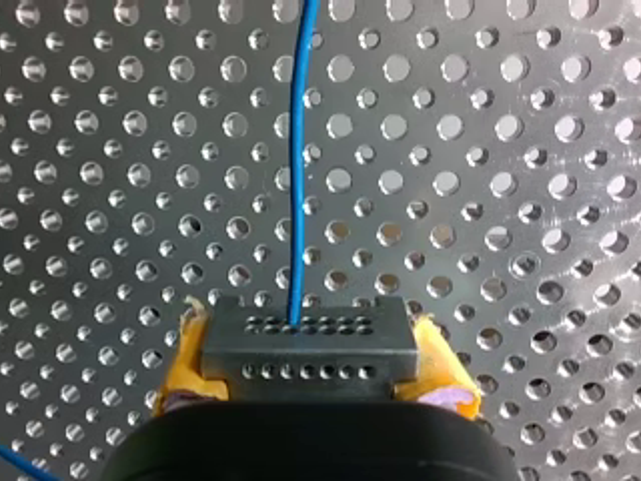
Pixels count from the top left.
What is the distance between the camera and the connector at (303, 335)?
11.9cm.
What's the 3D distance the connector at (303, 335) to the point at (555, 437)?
17.2cm.
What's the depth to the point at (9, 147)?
24.4cm.
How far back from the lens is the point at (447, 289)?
23.8cm.
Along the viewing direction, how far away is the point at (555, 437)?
24.6cm.
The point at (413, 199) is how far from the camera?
22.9cm.
